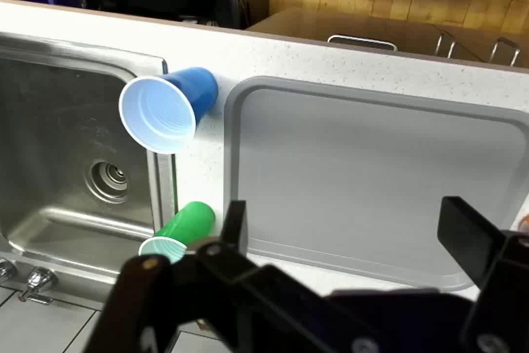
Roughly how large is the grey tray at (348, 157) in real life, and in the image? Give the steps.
Real size ≈ 41.4 cm
Edge pixels: (225, 165), (520, 205)
Size in pixels = √((520 − 225)² + (205 − 165)²) = 298 px
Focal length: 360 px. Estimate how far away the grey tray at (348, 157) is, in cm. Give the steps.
Distance = focal length × real size ÷ size in pixels = 360 × 41.4 ÷ 298 = 50.0 cm
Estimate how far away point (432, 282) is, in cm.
57.7
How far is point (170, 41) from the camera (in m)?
0.48
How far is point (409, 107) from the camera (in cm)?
45.6
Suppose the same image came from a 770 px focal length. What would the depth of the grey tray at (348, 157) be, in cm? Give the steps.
Distance = focal length × real size ÷ size in pixels = 770 × 41.4 ÷ 298 = 107.0 cm
